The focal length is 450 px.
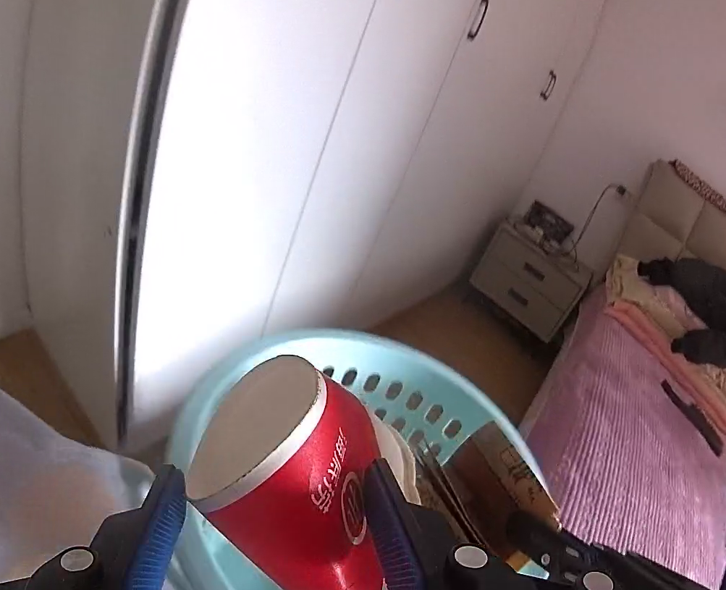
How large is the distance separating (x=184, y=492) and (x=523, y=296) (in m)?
1.967

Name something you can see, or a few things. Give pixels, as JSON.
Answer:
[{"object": "light blue perforated basket", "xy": [205, 406]}]

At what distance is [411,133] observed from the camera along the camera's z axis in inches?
37.20

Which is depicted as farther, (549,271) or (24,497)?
(549,271)

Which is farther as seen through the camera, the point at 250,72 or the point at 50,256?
the point at 50,256

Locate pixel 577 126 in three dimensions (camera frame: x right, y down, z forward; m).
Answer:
(1.039, -0.819, 1.843)

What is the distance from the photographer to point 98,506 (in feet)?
0.484

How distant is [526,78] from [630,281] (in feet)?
2.577

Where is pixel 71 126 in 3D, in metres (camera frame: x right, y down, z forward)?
(-0.419, -0.277, 0.537)

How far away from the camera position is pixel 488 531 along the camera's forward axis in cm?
20.1

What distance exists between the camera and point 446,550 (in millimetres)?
76

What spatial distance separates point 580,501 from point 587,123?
1834mm

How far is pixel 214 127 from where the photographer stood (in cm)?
51.5

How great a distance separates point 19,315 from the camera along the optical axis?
937 mm

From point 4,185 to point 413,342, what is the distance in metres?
1.381

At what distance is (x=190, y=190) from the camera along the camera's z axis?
0.546 m

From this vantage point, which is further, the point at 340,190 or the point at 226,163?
the point at 340,190

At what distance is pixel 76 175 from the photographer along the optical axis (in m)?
0.560
